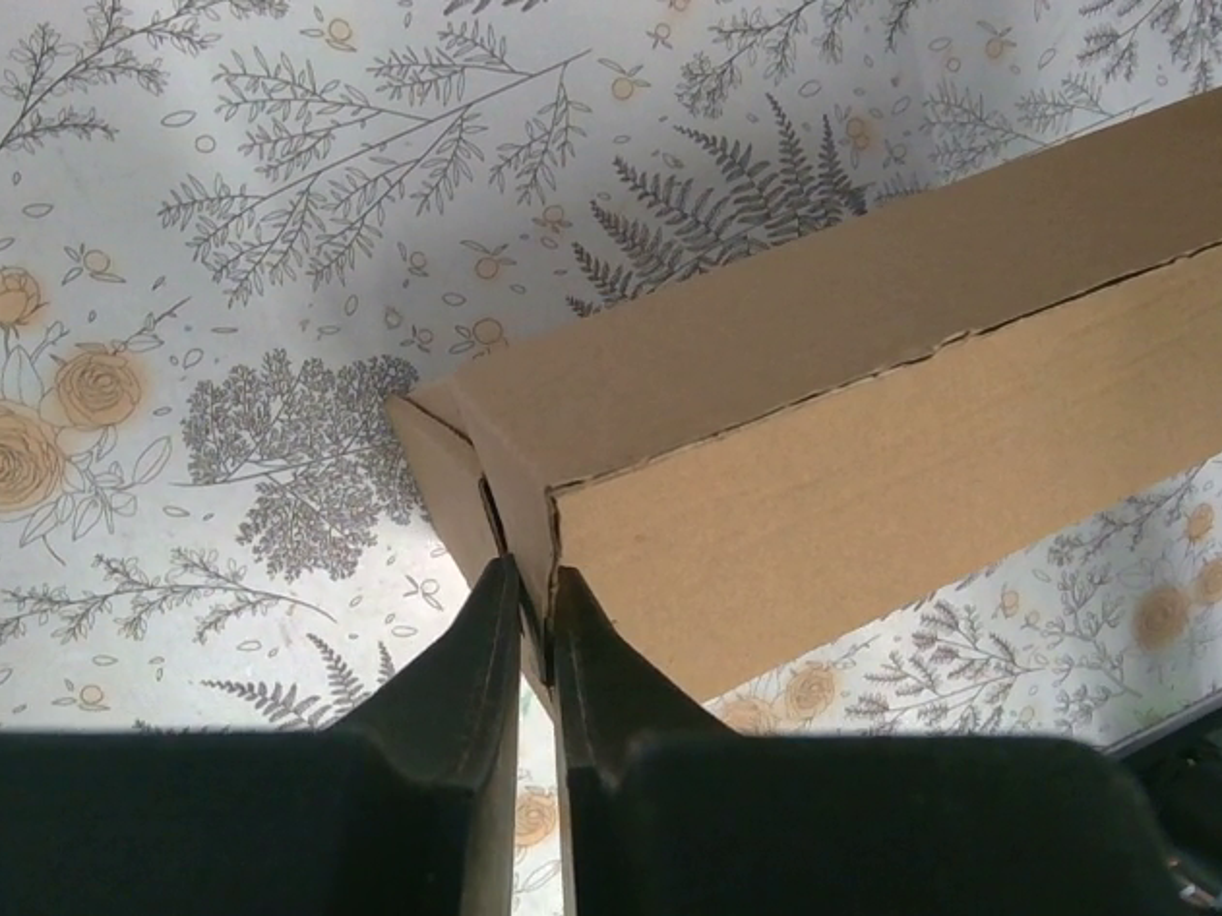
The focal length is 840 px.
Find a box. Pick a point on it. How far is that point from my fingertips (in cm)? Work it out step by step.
Where the fingertips would meet: at (541, 578), depth ≈ 14.9 cm
Box: at (787, 440), depth ≈ 15.0 cm
Forward = object depth - fingertip depth = 15.0 - 14.9 = 0.1 cm
Right of the fingertips ≈ 4.4 cm
Down from the fingertips ≈ -2.5 cm
Distance = sqrt(forward^2 + right^2 + down^2) = sqrt(0.1^2 + 4.4^2 + (-2.5)^2) = 5.1 cm
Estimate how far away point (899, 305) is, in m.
0.17
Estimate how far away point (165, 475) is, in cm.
30.4
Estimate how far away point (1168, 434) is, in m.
0.19
